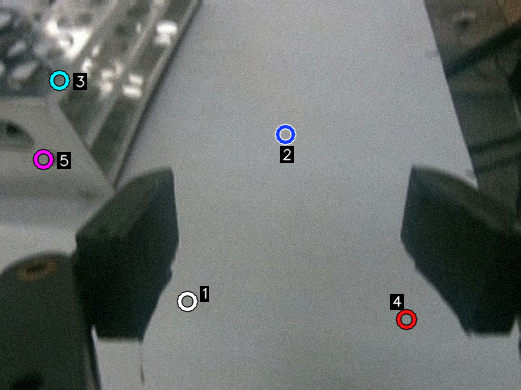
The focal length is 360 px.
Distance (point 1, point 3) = 12 centimetres.
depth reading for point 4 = 15 centimetres.
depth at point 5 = 18 centimetres.
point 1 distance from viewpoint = 17 centimetres.
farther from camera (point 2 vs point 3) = Point 2.
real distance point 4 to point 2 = 13 centimetres.
